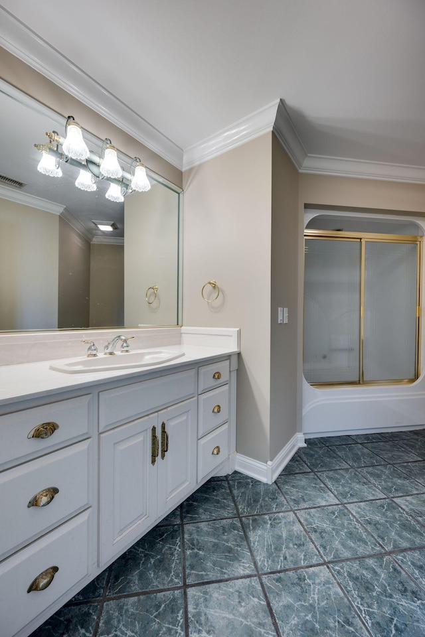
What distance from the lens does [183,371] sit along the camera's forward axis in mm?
1288

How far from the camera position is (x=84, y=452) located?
870 millimetres

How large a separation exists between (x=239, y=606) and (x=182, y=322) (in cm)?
154

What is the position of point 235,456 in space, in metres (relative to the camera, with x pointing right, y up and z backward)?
(0.16, -0.94, -1.75)

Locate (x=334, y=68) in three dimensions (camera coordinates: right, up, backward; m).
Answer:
(0.63, 1.30, -1.33)

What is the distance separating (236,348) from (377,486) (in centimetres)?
124

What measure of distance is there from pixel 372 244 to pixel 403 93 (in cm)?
134

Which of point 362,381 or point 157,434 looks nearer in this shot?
point 157,434

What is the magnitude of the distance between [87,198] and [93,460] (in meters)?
1.37

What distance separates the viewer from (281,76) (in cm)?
137

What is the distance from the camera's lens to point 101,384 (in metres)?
0.92

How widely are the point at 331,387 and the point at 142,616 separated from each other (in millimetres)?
2050

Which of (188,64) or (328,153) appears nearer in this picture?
(188,64)

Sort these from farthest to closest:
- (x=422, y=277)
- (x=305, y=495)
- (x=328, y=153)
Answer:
(x=422, y=277)
(x=328, y=153)
(x=305, y=495)

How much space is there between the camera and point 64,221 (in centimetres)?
138

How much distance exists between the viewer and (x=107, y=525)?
94 cm

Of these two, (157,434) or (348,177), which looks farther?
(348,177)

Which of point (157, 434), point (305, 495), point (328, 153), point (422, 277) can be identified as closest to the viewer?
point (157, 434)

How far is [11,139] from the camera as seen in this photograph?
3.86 ft

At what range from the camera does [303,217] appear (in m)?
2.11

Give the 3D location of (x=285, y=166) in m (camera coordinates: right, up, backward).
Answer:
(0.51, 1.07, -1.81)

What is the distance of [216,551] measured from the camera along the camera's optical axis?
1146mm

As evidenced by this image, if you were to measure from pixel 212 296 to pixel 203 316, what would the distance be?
17cm
